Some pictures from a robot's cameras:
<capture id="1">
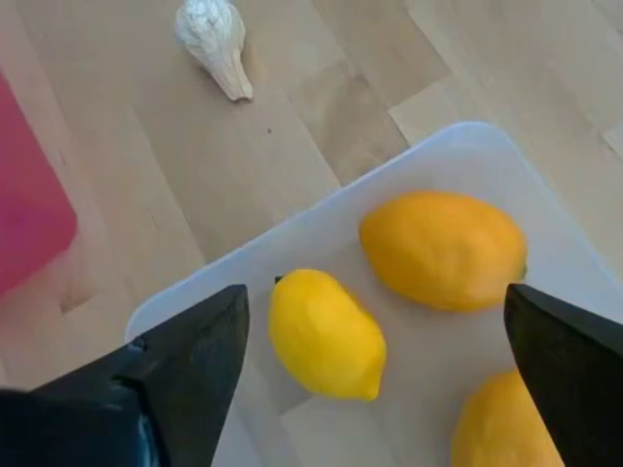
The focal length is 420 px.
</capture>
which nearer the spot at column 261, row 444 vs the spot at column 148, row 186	the spot at column 261, row 444
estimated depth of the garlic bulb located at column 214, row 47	25.9 cm
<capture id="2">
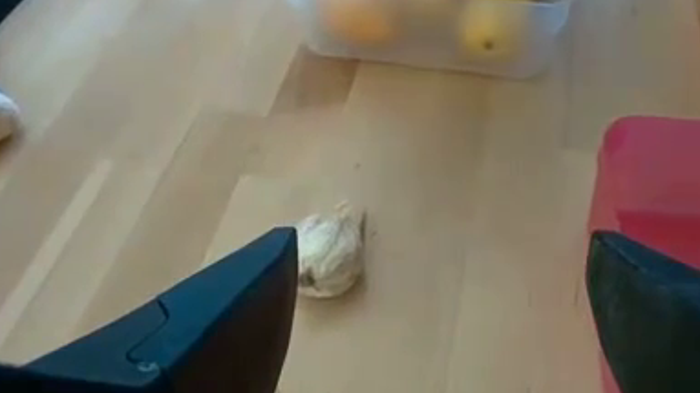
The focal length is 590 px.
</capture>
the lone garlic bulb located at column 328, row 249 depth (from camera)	28.5 cm
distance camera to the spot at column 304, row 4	37.8 cm
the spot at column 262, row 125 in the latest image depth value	38.4 cm
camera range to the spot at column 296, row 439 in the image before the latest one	22.4 cm
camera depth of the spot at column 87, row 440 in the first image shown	5.1 cm
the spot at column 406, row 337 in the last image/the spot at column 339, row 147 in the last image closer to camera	the spot at column 406, row 337 in the last image
